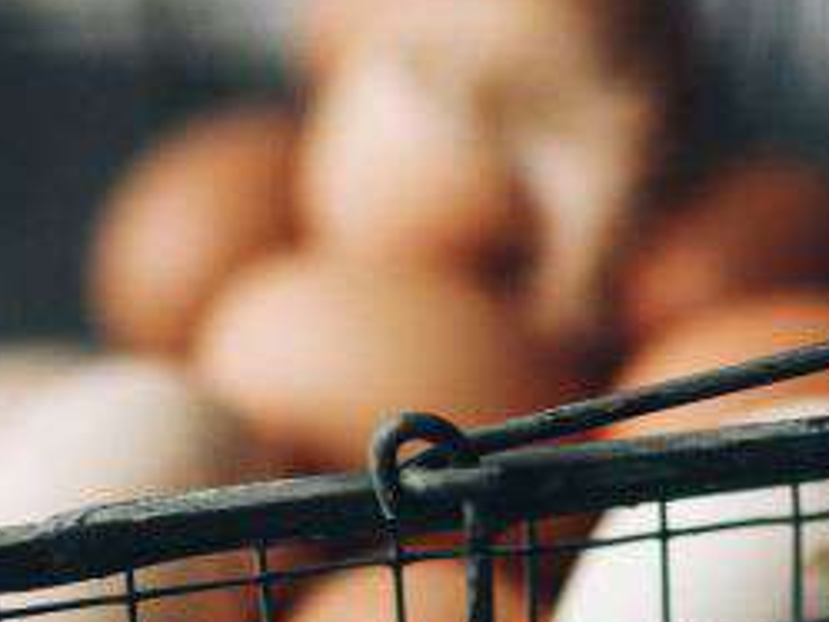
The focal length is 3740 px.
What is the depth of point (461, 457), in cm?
41.6
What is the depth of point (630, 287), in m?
0.57
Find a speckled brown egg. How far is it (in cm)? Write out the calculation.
Pixel: (371, 354)
Opposite edges: (194, 350), (587, 370)
Apparent span = √((587 − 194)² + (370 − 350)²) = 394 px
Real span ≈ 5.4 cm
Distance = focal length × real span / apparent span = 3740 × 5.4 / 394 = 51.3 cm
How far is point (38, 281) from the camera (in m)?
0.66
